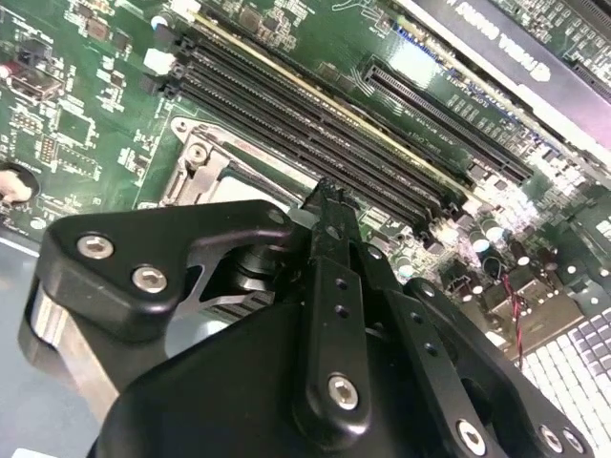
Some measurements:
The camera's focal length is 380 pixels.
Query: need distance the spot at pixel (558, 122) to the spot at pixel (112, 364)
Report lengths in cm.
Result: 11.3
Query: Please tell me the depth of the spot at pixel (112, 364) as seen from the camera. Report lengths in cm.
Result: 6.3
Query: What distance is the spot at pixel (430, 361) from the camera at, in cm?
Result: 7.8
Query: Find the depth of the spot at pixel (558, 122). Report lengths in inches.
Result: 3.7
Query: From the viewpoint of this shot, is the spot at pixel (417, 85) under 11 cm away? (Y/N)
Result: N
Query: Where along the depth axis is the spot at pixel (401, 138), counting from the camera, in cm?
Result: 17.2
